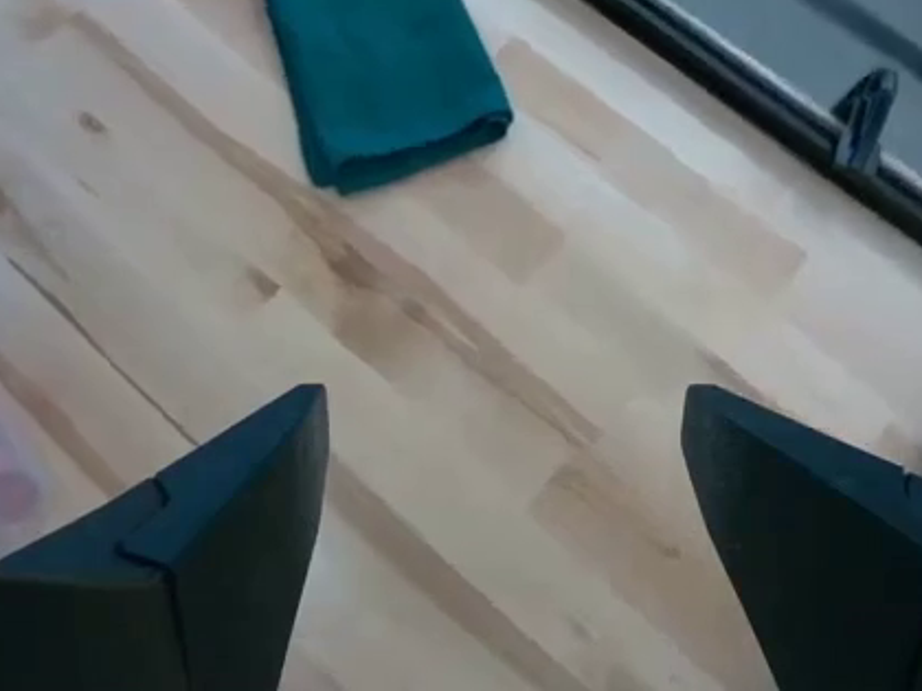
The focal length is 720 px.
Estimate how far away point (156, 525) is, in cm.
6.3
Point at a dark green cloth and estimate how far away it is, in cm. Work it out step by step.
Location: (400, 99)
Edge pixels: (280, 51), (461, 4)
Apparent size = √((461 − 280)² + (51 − 4)²) = 187 px
True size ≈ 11.6 cm
Distance = focal length × true size / apparent size = 720 × 11.6 / 187 = 44.7 cm
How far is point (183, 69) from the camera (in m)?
0.43
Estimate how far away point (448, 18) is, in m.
0.44
